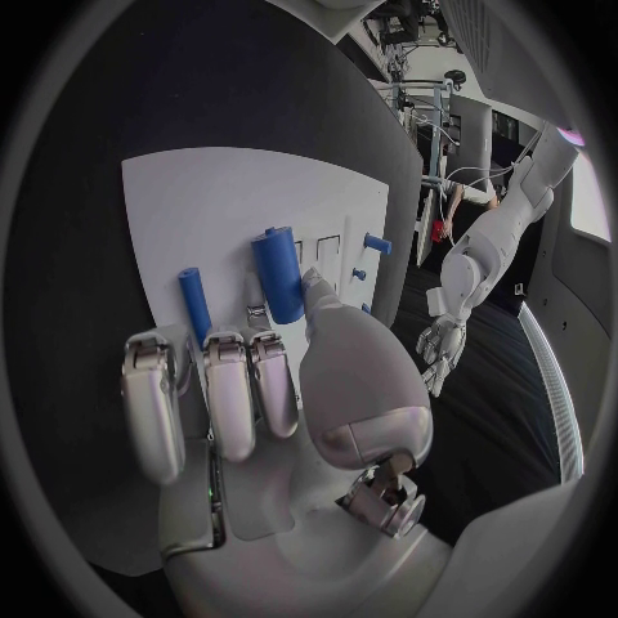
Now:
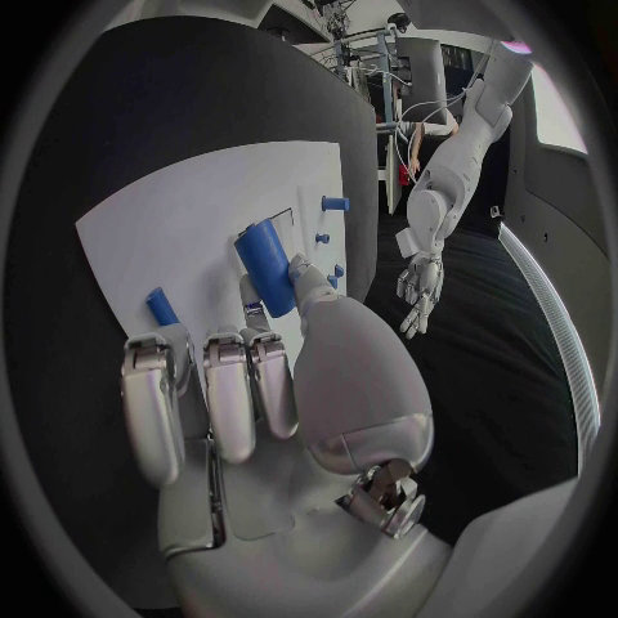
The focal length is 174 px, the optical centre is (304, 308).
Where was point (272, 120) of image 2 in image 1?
[335, 143]
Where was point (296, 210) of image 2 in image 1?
[342, 239]
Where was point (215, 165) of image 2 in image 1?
[277, 167]
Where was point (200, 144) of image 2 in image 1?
[266, 141]
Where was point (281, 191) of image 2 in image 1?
[331, 215]
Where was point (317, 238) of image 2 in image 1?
[354, 272]
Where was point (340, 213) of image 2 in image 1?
[378, 253]
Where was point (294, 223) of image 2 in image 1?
[338, 251]
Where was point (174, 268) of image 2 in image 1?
[214, 254]
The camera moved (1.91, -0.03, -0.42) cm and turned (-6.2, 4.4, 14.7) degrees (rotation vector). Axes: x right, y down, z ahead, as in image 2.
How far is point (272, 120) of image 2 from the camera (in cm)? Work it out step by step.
Match in image 1: (335, 143)
Lens distortion: too large to triangulate
Depth by eye ≈ 15.8 cm
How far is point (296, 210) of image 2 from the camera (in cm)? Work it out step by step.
Match in image 1: (342, 239)
Lens distortion: too large to triangulate
Depth by eye ≈ 22.1 cm
